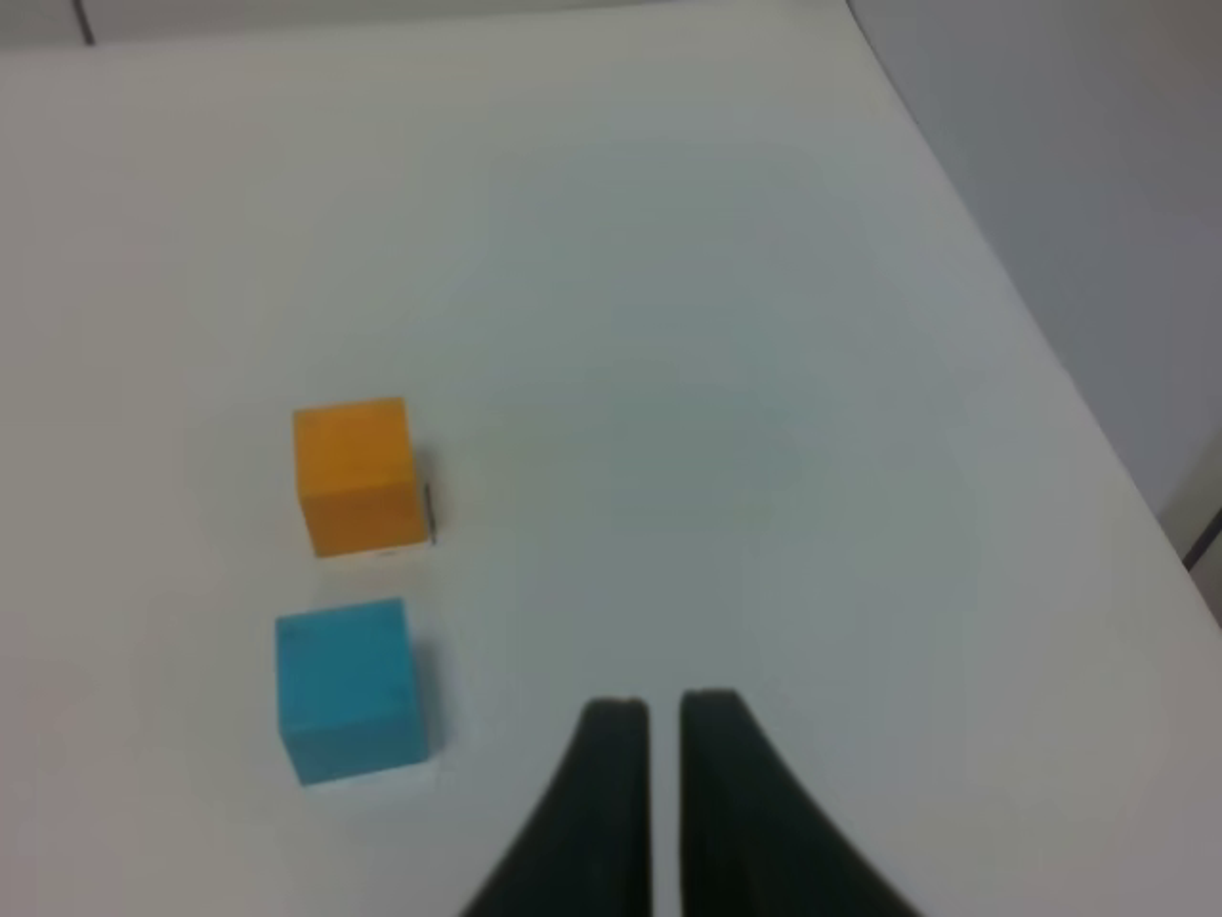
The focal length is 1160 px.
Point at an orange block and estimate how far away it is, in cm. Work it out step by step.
Pixel: (358, 491)
Opposite edges: (346, 403), (368, 548)
Span in pixels = √((368 - 346)² + (548 - 403)²) = 147 px
Real span ≈ 5.5 cm
Depth = focal length × real span / span in pixels = 1160 × 5.5 / 147 = 43.4 cm
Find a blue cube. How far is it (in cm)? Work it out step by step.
Pixel: (346, 673)
Opposite edges: (331, 610), (359, 772)
Span in pixels = √((359 - 331)² + (772 - 610)²) = 164 px
Real span ≈ 5.3 cm
Depth = focal length × real span / span in pixels = 1160 × 5.3 / 164 = 37.5 cm
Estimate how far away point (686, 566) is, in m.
0.442
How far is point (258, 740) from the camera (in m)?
0.390
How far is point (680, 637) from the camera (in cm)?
42.2
